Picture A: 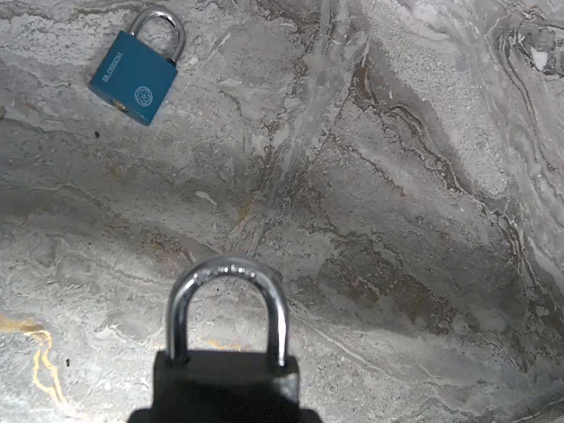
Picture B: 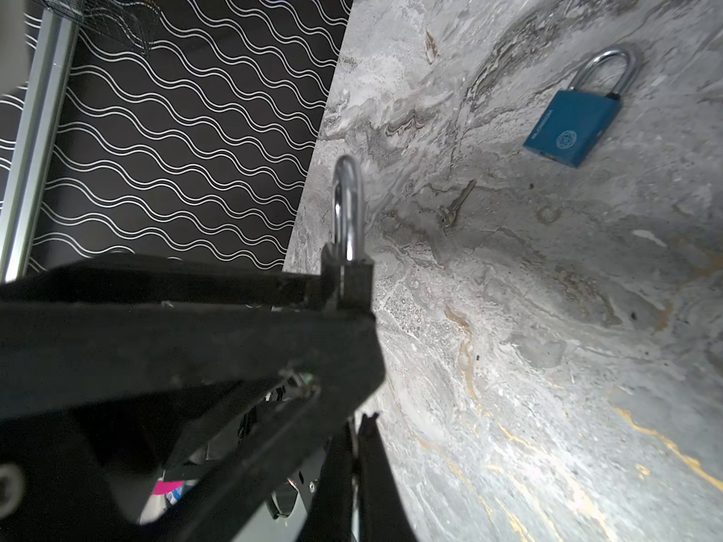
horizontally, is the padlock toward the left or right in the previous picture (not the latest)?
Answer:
left
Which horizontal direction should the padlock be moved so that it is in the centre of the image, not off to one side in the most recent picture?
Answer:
left
